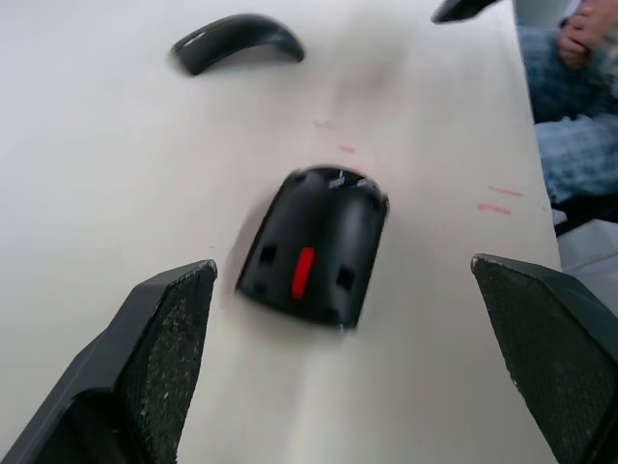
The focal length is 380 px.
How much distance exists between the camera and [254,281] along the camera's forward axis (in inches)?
6.76

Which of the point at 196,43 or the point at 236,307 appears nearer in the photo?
the point at 236,307

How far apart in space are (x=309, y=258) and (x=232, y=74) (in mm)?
208

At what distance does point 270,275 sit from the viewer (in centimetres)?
17.0

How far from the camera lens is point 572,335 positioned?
0.066 meters

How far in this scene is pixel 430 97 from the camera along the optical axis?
1.026 ft

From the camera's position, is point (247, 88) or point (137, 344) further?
point (247, 88)

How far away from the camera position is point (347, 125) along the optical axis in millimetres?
277

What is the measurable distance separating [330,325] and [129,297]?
10.3 centimetres

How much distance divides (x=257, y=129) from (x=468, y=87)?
193 mm

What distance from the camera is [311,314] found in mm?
164

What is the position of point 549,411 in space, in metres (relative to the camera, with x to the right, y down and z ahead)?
(0.045, 0.033, 0.072)

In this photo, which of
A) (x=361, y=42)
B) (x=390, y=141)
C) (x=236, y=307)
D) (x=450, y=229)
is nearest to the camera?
(x=236, y=307)

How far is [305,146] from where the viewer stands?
10.13 inches

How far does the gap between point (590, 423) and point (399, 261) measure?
5.58 inches

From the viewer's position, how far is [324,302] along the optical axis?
16.3cm

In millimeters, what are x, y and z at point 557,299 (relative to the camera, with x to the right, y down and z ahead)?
(45, 12, 69)

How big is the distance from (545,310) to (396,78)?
0.296m

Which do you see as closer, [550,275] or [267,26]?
[550,275]

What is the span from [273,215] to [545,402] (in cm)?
14.0

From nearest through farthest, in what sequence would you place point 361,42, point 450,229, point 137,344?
1. point 137,344
2. point 450,229
3. point 361,42

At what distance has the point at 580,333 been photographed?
63 millimetres

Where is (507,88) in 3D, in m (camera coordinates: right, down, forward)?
(0.173, -0.129, 0.335)
